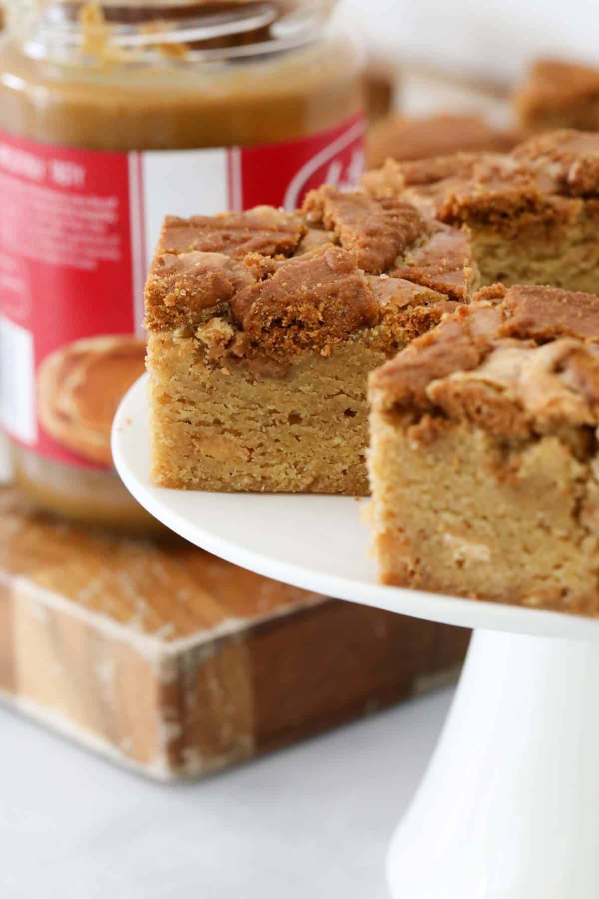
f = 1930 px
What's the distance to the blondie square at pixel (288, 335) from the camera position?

34.0cm

